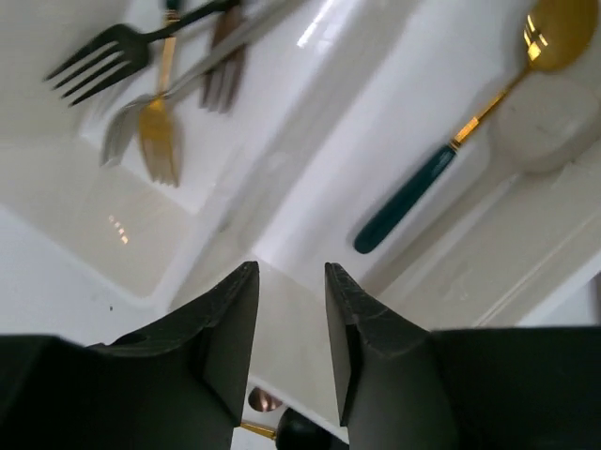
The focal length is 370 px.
1. From the wrist camera view, how far is the copper-brown fork from the fingertips in m? Just the number.
0.142
